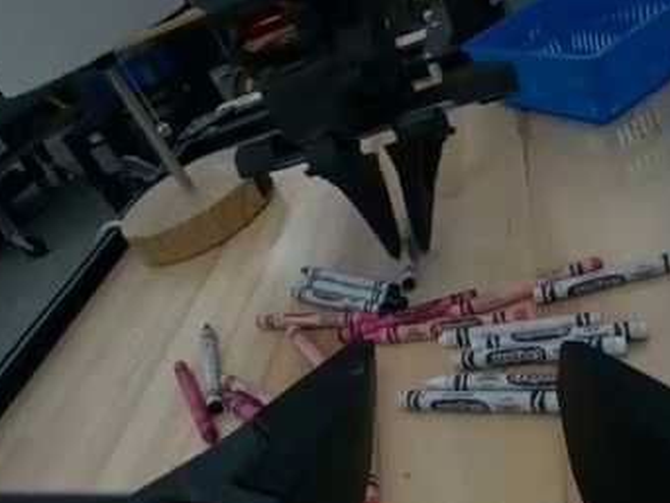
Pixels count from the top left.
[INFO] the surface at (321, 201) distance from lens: 534 millimeters.
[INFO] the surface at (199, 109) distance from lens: 2981 millimeters.
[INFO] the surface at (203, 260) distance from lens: 544 millimeters.
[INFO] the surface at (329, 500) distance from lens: 70 millimeters.
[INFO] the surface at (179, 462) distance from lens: 348 millimeters.
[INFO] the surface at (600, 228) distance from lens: 344 millimeters.
